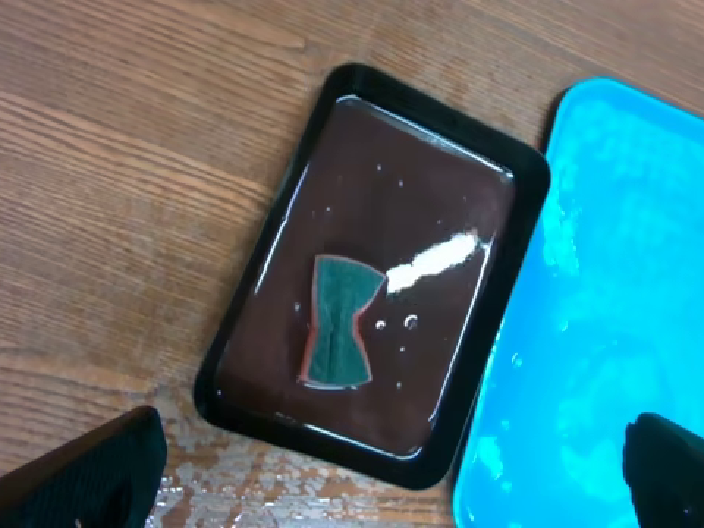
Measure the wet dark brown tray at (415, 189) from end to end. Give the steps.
True size ≈ 27.6 cm
Endpoints: (310, 452), (453, 110)
Size in the image = √((453 − 310)² + (452 − 110)²) = 371 px
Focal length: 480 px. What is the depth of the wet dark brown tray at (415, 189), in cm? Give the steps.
Depth = focal length × true size / size in the image = 480 × 27.6 / 371 = 35.7 cm
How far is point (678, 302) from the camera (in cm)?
43.2
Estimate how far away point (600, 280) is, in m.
0.416
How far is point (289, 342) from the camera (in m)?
0.356
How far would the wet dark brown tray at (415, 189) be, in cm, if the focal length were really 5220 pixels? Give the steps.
Depth = focal length × true size / size in the image = 5220 × 27.6 / 371 = 388.3 cm
